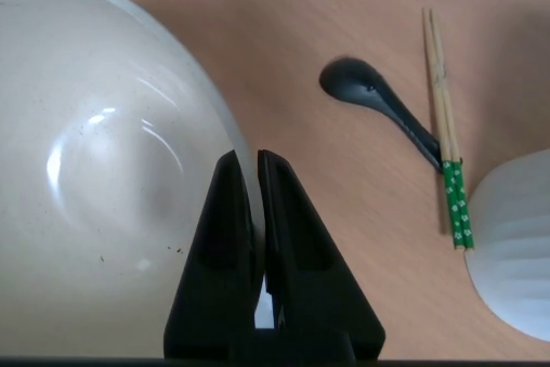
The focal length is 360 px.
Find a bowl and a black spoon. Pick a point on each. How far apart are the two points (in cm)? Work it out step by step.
Bowl: pixel (60, 130), depth ≈ 16.2 cm
Black spoon: pixel (351, 80), depth ≈ 29.0 cm
Gap across the image ≈ 18.7 cm
Depth gap = 29.0 - 16.2 = 12.8 cm
Straight-line distance = √(gap across the image² + depth gap²) = √(18.7² + 12.8²) = 22.7 cm
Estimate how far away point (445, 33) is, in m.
0.335
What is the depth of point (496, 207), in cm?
26.2
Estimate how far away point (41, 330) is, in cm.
15.0
